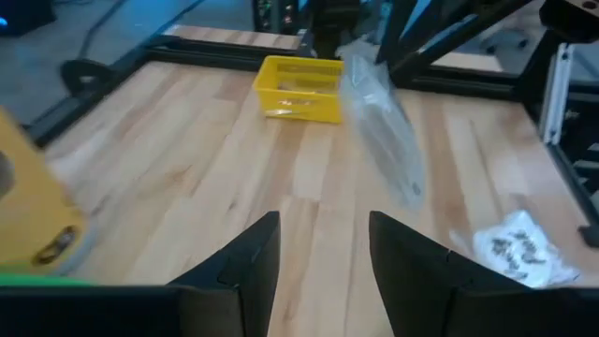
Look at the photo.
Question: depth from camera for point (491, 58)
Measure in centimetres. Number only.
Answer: 64.5

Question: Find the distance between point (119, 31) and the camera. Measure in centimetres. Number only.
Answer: 275.3

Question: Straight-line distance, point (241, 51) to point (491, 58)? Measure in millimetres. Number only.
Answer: 532

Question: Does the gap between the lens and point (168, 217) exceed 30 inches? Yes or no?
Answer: no

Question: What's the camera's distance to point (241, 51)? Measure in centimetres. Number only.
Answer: 62.5

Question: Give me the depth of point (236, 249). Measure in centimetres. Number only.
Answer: 7.3

